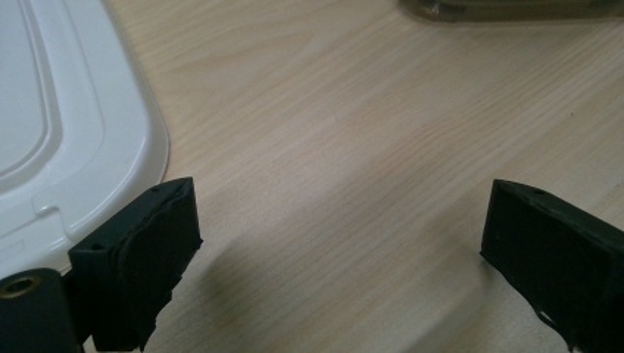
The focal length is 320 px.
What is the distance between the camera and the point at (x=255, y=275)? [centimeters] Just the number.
10.5

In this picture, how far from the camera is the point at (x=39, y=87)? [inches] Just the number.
5.6

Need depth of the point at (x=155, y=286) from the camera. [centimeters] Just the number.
6.9

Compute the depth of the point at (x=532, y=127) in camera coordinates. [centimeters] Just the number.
12.5

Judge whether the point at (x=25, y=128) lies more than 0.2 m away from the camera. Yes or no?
No.

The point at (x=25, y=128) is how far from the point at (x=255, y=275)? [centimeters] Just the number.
11.5

